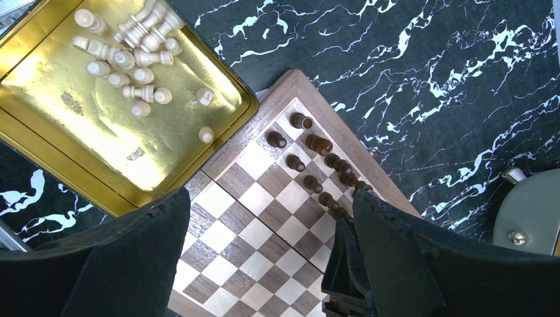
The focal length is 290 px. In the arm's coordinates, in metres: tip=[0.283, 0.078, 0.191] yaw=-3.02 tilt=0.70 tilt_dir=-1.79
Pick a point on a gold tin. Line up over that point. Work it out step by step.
Gold tin: pixel (123, 156)
Spot straight below the gripper: (232, 146)
Error right in the picture ≈ -0.107 m
Error up in the picture ≈ -0.010 m
Picture right, in the arm's axes = (cos(yaw), sin(yaw)) = (cos(-3.02), sin(-3.02)) = (-0.993, -0.121)
Picture up, in the arm's axes = (-sin(yaw), cos(yaw)) = (0.121, -0.993)
Move = error right * picture right + error up * picture up = -0.107 * (-0.993, -0.121) + (-0.010) * (0.121, -0.993) = (0.105, 0.023) m
New position = tip + move = (0.283, 0.078) + (0.105, 0.023) = (0.388, 0.101) m
Distance to move = sqrt(0.105^2 + 0.023^2) = 0.107 m
Lined up before the move (within 0.02 m)? 0.107 >= 0.02, so no
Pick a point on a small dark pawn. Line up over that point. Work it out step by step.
Small dark pawn: pixel (312, 184)
Spot straight below the gripper: (232, 146)
Error right in the picture ≈ 0.086 m
Error up in the picture ≈ -0.046 m
Picture right, in the arm's axes = (cos(yaw), sin(yaw)) = (cos(-3.02), sin(-3.02)) = (-0.993, -0.121)
Picture up, in the arm's axes = (-sin(yaw), cos(yaw)) = (0.121, -0.993)
Move = error right * picture right + error up * picture up = 0.086 * (-0.993, -0.121) + (-0.046) * (0.121, -0.993) = (-0.091, 0.035) m
New position = tip + move = (0.283, 0.078) + (-0.091, 0.035) = (0.192, 0.113) m
Distance to move = sqrt((-0.091)^2 + 0.035^2) = 0.097 m
Lined up before the move (within 0.02 m)? 0.097 >= 0.02, so no
